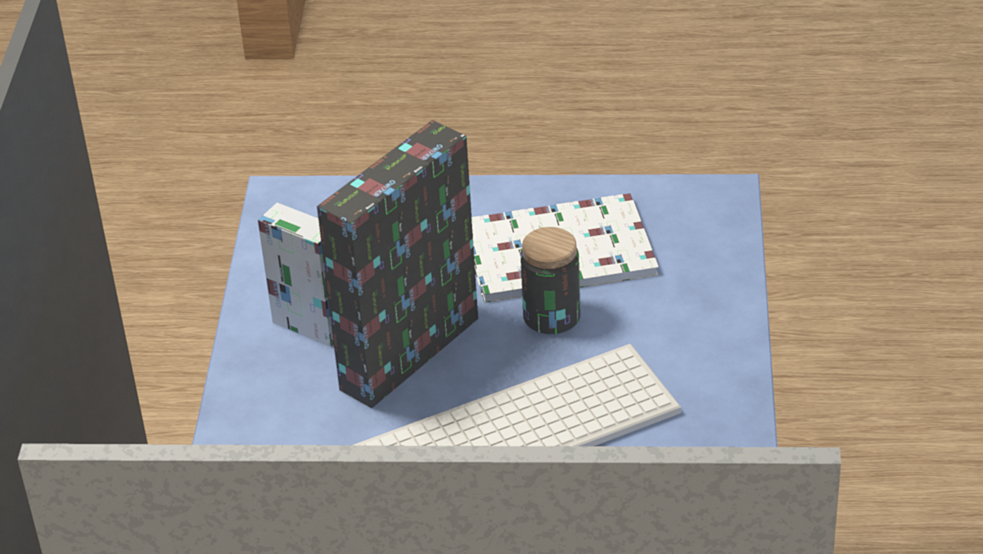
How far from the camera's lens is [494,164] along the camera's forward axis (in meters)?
4.51

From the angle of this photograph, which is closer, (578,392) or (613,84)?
(578,392)

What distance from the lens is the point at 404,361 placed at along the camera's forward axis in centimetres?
273.7

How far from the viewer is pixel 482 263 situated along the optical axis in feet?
9.50

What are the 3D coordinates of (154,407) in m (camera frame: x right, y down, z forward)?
(-0.614, 0.238, 4.015)

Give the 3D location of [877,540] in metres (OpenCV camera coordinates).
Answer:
(0.647, 0.442, 3.692)

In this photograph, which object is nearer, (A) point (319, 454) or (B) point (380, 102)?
(A) point (319, 454)

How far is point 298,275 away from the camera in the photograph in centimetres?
275.7

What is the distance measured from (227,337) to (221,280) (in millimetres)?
1456

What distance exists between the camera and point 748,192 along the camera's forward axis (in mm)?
3010

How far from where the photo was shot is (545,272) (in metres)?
2.74

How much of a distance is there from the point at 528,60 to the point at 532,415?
7.250ft

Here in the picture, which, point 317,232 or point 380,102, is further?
point 380,102

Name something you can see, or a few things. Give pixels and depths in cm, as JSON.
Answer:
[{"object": "jar", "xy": [550, 280], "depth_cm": 274.3}, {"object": "book", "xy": [595, 231], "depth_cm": 293.7}]

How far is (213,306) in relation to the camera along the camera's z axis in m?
4.22

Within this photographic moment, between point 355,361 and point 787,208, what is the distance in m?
1.86

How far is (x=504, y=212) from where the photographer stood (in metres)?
2.98

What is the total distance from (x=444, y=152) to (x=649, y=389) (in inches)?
15.27
